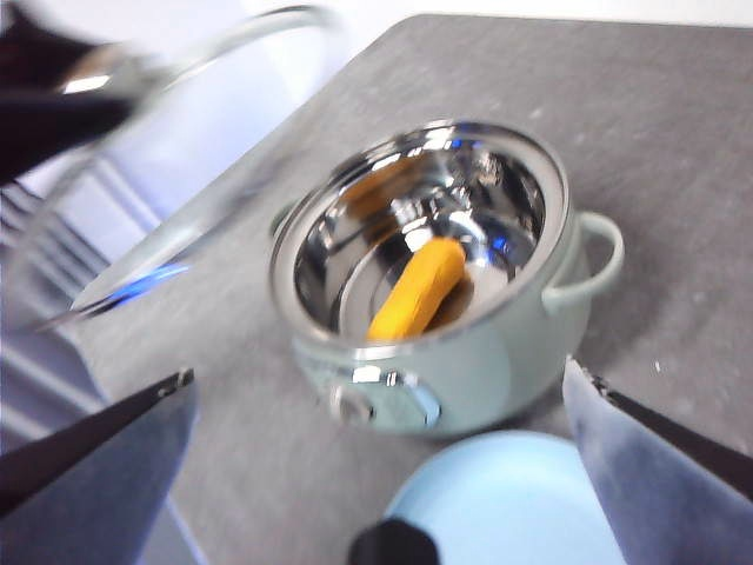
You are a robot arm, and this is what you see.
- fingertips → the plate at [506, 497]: 289 mm
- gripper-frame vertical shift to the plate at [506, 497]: down 208 mm
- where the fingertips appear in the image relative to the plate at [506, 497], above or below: above
